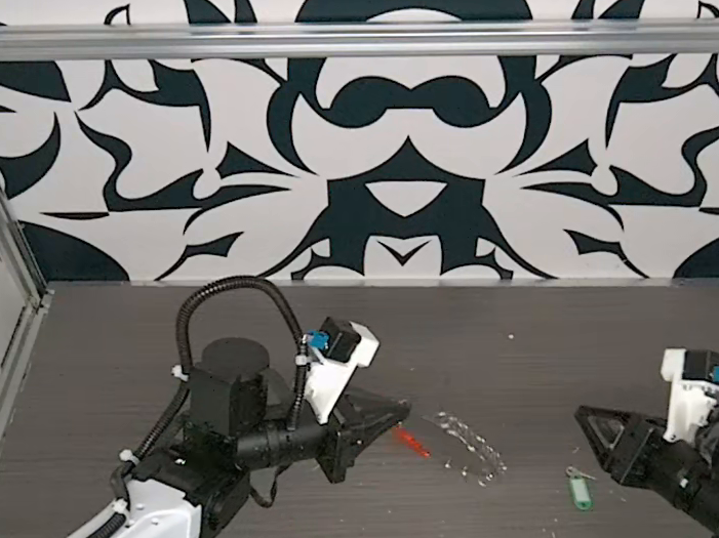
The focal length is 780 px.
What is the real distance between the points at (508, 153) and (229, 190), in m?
0.411
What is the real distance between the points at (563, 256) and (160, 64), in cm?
67.0
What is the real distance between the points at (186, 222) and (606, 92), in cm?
64.0
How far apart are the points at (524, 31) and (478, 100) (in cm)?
11.3
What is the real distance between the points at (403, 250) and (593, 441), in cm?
54.9
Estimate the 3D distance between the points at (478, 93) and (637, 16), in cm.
21.3
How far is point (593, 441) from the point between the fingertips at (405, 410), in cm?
19.3
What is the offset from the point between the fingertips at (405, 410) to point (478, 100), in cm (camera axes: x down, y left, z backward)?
-40.2, -11.0, -26.0
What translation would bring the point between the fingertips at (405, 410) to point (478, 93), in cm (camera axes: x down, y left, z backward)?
-40.9, -10.9, -25.1
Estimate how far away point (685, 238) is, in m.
1.233
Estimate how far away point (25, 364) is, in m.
1.194
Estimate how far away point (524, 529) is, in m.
0.973
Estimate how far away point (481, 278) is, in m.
1.285
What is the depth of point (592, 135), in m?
1.096
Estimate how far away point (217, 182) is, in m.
1.148
